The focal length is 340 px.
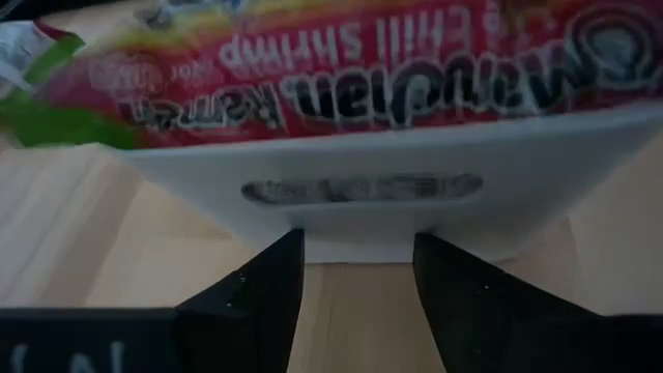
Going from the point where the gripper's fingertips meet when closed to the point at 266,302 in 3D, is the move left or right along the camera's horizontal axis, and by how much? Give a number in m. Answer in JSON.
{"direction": "left", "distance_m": 0.023}

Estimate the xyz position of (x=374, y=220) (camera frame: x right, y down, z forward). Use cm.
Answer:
(1.1, 0.8, 9.0)

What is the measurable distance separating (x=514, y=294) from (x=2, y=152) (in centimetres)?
34.0

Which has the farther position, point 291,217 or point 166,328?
point 291,217

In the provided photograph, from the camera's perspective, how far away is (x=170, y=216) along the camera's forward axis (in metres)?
0.173

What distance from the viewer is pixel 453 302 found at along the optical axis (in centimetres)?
7.9

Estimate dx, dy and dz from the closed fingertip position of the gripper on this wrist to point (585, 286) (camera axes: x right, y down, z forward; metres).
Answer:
(0.074, 0.013, 0.002)

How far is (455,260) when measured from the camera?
8.1 centimetres

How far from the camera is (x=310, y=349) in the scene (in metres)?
0.120

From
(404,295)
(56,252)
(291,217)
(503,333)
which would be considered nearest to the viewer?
(503,333)

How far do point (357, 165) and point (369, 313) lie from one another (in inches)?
3.04

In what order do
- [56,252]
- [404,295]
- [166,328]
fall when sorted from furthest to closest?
[56,252]
[404,295]
[166,328]

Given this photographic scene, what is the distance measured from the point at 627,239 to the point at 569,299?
3.2 centimetres

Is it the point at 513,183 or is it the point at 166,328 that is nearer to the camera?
the point at 166,328

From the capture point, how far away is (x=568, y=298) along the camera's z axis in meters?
0.110

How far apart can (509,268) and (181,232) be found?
0.476 ft

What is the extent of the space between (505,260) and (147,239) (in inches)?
6.39

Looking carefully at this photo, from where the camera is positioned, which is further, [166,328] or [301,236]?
[301,236]

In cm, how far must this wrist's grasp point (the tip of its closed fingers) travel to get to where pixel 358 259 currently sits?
2.2

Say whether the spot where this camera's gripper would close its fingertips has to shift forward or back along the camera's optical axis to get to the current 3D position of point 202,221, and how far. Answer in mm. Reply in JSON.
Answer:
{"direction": "forward", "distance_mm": 56}

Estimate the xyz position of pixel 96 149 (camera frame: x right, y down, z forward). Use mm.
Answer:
(-159, -27, 223)

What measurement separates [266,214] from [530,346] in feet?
0.218

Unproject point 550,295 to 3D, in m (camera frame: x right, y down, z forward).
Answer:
(0.042, 0.021, 0.064)

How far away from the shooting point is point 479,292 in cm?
6.8

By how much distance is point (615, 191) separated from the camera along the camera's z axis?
0.127 meters

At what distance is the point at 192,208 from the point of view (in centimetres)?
17.2

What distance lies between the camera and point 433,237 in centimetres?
9.7
